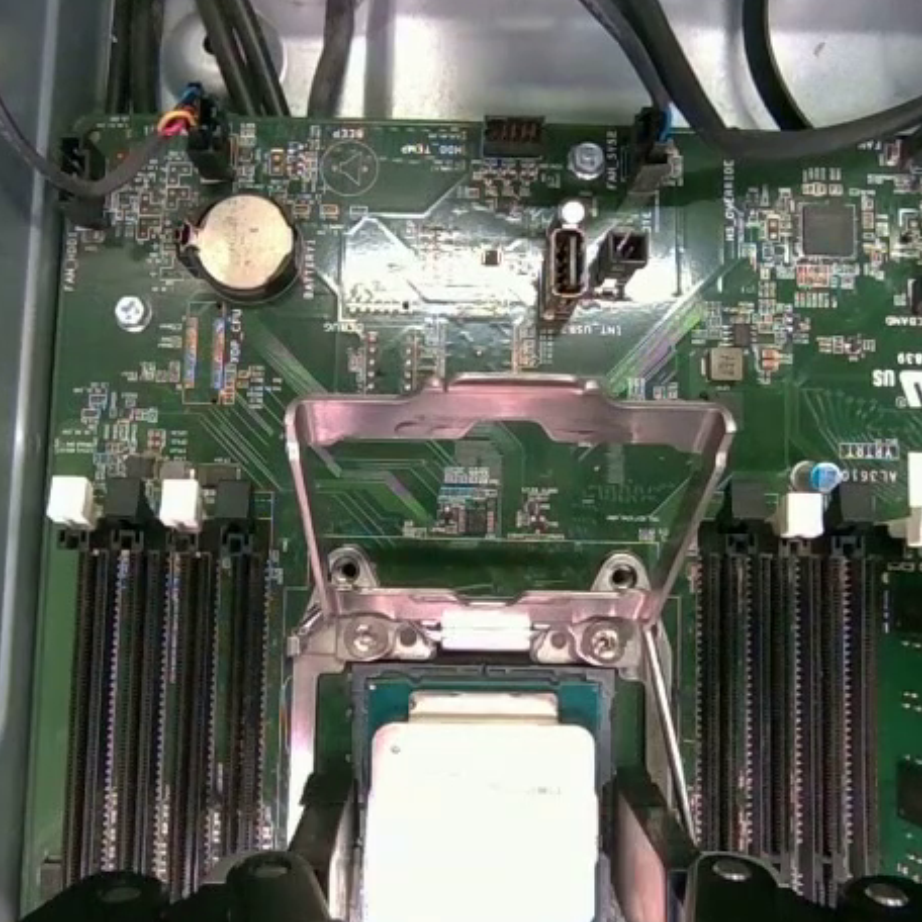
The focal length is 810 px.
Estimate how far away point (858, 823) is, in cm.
15.4
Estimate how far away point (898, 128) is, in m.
0.164
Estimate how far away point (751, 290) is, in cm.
16.9
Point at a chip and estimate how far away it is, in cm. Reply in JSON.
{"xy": [830, 225], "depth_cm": 17.0}
